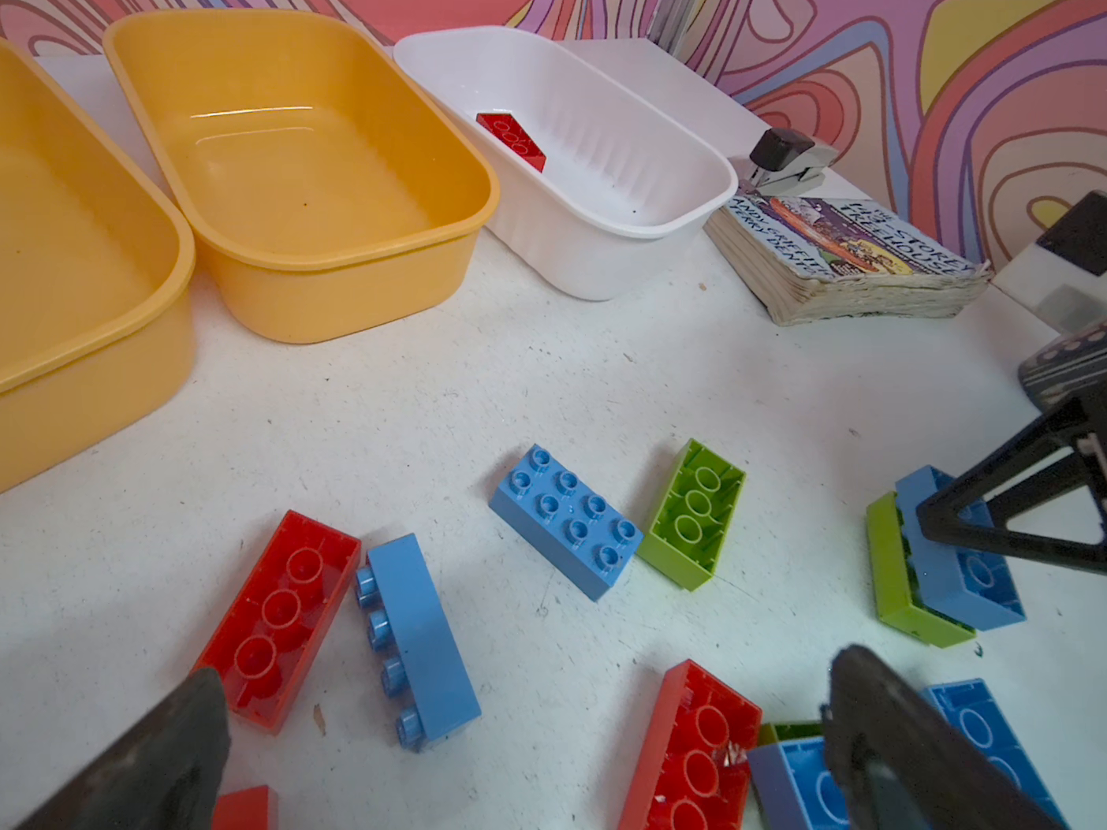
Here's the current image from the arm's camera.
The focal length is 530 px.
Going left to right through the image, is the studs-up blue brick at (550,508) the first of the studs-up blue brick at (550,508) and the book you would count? yes
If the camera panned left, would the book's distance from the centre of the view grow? yes
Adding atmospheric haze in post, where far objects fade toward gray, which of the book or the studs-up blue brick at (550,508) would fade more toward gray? the book
